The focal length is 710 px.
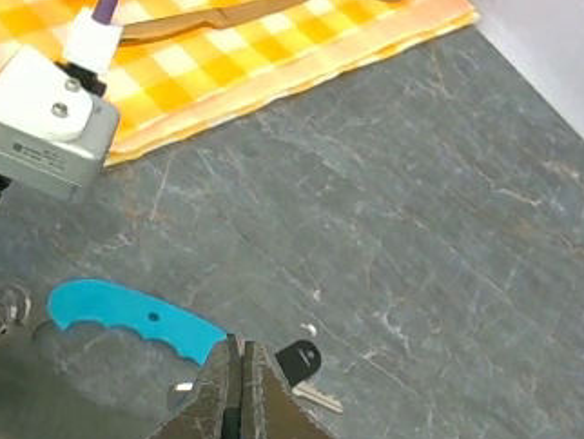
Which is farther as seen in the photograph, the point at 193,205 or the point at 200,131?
the point at 200,131

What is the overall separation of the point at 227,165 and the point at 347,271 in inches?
4.26

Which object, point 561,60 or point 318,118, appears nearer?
point 318,118

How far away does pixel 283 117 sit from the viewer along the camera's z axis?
53.1 centimetres

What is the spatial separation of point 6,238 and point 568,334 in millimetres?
387

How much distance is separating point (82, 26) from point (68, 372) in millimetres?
190

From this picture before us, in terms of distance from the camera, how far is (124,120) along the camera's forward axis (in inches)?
18.43

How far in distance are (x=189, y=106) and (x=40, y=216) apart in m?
0.14

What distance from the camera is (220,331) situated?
0.42 m

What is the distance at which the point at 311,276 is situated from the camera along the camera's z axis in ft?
1.51

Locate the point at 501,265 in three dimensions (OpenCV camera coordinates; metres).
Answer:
(0.153, 0.034, 0.527)

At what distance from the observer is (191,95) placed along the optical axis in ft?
1.65

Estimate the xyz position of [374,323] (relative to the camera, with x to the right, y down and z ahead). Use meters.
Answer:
(0.053, 0.068, 0.460)

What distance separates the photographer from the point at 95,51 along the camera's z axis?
0.27m

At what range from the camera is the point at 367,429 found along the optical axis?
0.42 metres

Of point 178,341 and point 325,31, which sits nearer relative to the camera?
point 178,341

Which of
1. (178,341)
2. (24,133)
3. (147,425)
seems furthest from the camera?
(178,341)

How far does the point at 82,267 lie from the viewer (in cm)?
40.8

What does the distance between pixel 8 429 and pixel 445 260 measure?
0.31 metres

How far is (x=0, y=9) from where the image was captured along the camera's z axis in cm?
48.3

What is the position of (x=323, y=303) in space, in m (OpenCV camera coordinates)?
(0.020, 0.054, 0.454)

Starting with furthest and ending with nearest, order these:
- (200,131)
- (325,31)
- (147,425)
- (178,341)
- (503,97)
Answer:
1. (503,97)
2. (325,31)
3. (200,131)
4. (178,341)
5. (147,425)

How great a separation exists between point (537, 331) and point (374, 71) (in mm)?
243
